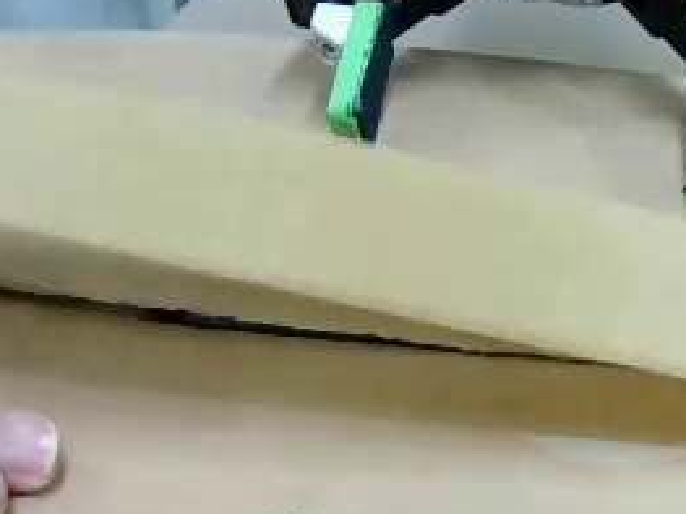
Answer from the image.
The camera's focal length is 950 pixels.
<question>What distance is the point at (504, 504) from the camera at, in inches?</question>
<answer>6.3</answer>
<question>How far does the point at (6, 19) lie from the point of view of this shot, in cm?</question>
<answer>105.6</answer>
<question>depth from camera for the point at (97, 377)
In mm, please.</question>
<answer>205</answer>
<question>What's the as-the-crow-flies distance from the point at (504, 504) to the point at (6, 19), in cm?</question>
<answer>104.6</answer>
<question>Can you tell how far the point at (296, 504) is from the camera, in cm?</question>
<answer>16.2</answer>
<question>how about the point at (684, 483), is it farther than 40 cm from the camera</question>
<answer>no</answer>
